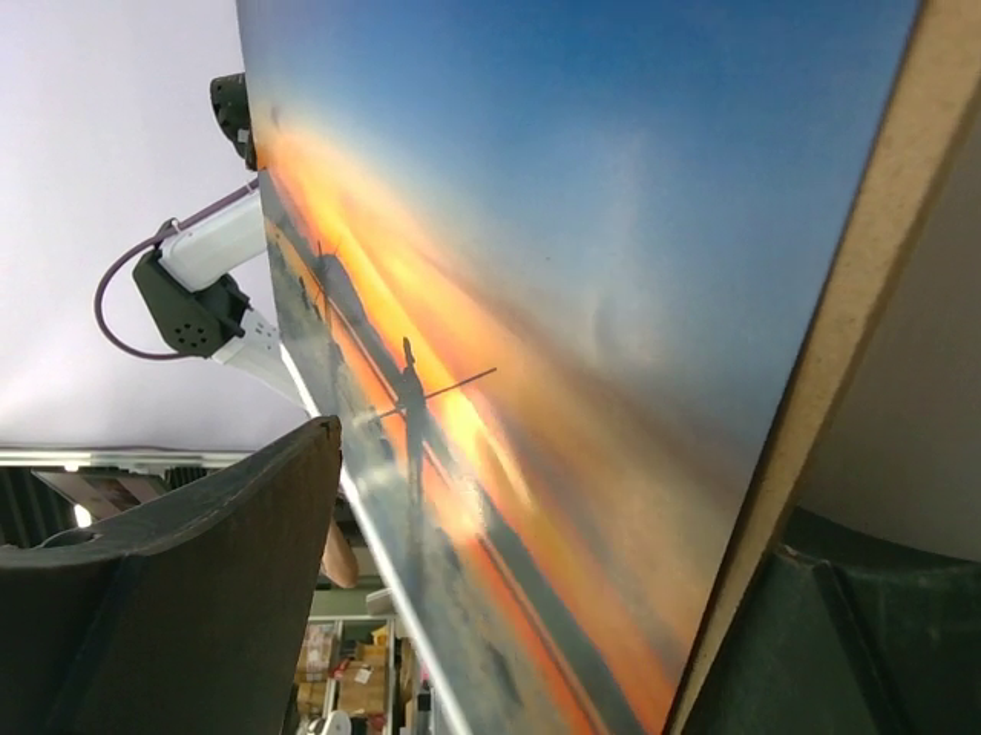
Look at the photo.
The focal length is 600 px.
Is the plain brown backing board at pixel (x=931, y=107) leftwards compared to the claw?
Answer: no
